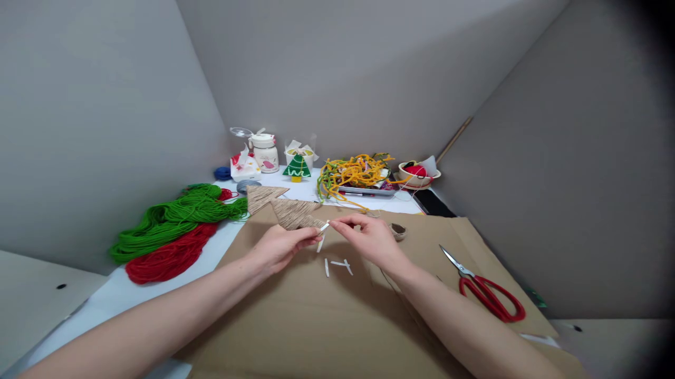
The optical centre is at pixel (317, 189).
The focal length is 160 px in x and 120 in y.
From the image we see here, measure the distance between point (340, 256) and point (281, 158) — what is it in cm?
48.0

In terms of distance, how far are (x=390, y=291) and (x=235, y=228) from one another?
374mm

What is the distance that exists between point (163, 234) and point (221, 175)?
314mm

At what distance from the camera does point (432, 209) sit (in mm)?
545

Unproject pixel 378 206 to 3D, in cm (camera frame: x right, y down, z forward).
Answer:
(18.8, 7.0, 50.3)

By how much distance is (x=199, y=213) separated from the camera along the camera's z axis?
357mm

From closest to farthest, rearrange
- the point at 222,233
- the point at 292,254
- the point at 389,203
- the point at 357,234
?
the point at 357,234
the point at 292,254
the point at 222,233
the point at 389,203

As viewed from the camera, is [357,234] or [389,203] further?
[389,203]

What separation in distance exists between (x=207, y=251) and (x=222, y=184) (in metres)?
0.316

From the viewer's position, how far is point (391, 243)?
22.8 centimetres

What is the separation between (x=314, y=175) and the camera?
63.2 cm

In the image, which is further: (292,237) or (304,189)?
(304,189)

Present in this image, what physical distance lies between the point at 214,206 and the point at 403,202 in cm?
54.2

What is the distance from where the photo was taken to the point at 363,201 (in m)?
0.522

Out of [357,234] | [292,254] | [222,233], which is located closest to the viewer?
[357,234]

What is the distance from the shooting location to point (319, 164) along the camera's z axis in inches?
25.12

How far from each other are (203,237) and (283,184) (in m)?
0.309

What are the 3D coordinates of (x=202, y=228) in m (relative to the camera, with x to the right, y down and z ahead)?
(-0.256, 0.114, 0.366)

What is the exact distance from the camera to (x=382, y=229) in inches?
9.42

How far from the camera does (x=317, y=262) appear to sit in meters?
0.339

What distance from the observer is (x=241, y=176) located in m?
0.558

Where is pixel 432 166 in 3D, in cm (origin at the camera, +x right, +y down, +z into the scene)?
(40.3, -10.8, 57.7)
